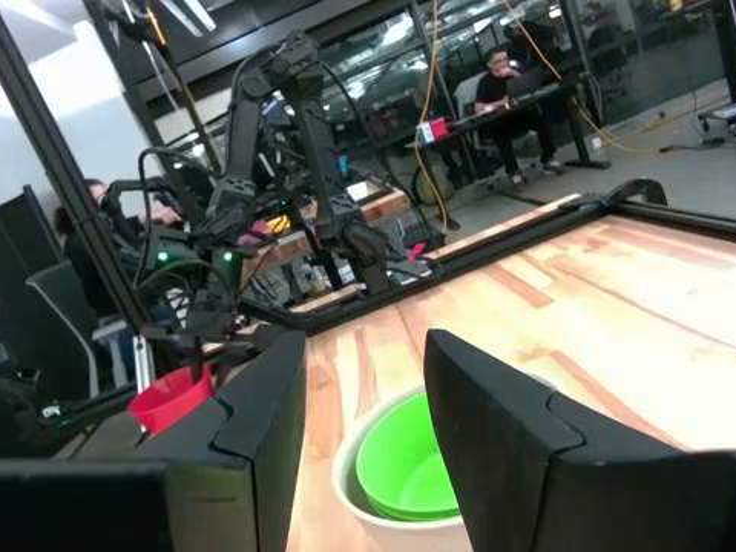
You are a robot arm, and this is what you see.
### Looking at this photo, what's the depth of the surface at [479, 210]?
3967 millimeters.

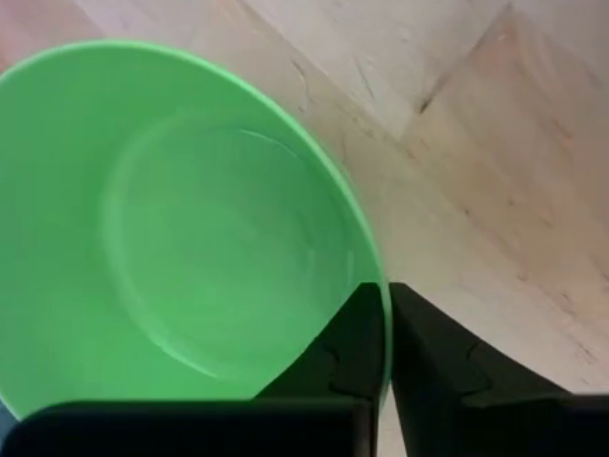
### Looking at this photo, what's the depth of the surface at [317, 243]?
137 millimeters.

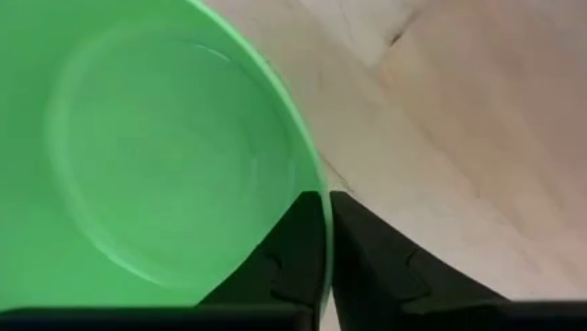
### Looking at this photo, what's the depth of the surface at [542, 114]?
123 millimeters.

